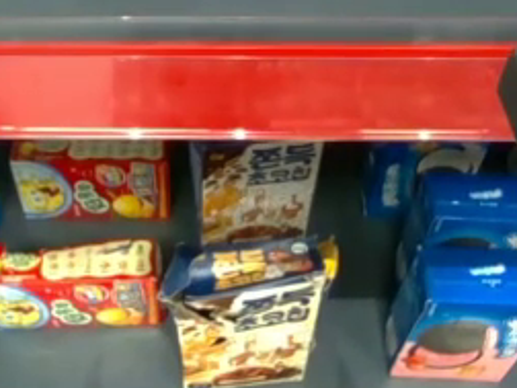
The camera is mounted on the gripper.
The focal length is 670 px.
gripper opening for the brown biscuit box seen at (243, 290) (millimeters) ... 102
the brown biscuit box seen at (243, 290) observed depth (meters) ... 0.448
